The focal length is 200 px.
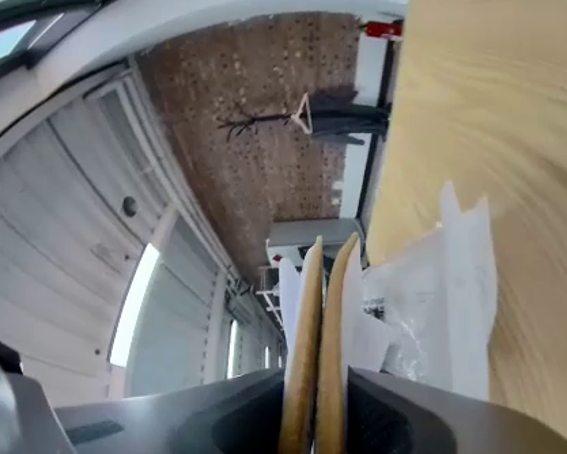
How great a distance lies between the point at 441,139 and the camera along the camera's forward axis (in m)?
0.185

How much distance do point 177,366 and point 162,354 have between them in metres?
0.353

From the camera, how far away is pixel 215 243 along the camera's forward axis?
3.254 metres

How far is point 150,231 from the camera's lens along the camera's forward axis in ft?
7.789

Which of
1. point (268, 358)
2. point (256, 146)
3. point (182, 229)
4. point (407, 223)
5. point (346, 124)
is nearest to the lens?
point (407, 223)

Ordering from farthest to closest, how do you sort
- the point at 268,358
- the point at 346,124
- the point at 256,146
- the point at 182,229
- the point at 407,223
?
the point at 268,358, the point at 182,229, the point at 256,146, the point at 346,124, the point at 407,223

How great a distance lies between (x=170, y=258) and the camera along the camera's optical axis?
268.7 cm

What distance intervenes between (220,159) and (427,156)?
2557mm

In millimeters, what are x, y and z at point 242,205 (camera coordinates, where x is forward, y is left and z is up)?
(2997, 583, 305)

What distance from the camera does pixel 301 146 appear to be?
91.74 inches

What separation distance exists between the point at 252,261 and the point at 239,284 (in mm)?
609

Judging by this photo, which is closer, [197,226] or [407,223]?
[407,223]

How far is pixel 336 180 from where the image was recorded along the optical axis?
260.2 centimetres

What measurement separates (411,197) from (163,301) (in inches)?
114.89

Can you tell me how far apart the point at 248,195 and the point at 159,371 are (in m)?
2.503

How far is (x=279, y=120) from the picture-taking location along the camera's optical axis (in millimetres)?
2133

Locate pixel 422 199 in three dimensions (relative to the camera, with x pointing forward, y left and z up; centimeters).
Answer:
(23.3, -17.8, 4.3)

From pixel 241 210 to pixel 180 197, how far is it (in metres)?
0.869

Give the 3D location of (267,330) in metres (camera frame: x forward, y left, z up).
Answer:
(4.809, 0.478, -2.610)

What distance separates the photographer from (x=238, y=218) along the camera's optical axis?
3.163 metres

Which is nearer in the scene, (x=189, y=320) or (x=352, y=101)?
(x=352, y=101)

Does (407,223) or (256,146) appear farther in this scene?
(256,146)

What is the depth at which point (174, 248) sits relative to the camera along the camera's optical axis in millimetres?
2822
